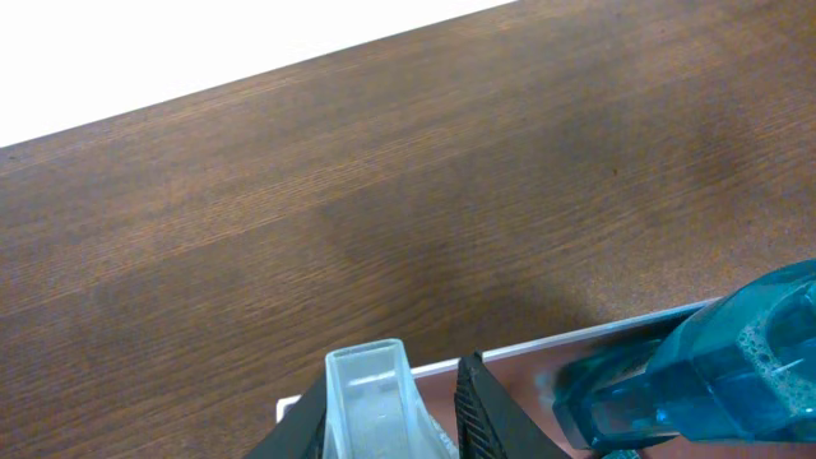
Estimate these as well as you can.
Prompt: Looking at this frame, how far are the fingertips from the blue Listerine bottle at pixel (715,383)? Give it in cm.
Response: Something like 7.9 cm.

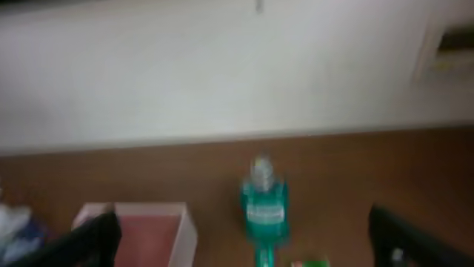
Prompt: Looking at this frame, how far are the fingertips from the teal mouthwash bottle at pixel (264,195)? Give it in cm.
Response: Something like 26.9 cm.

